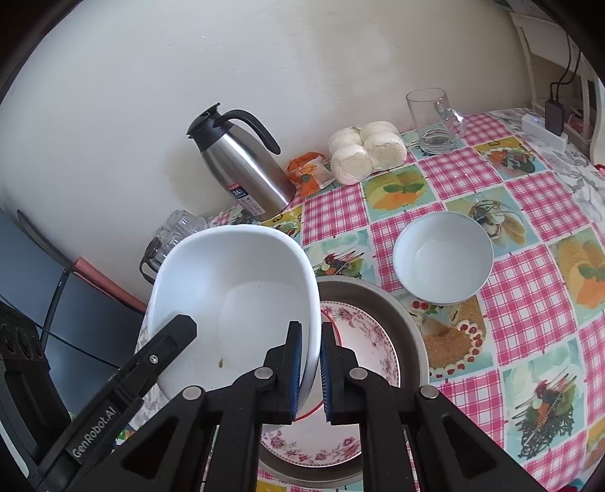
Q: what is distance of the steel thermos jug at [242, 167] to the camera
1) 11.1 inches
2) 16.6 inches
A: 2
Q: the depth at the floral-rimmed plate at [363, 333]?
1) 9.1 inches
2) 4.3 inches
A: 1
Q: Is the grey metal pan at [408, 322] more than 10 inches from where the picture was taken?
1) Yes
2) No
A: 2
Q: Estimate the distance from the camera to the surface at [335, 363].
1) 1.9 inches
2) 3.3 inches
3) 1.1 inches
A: 2
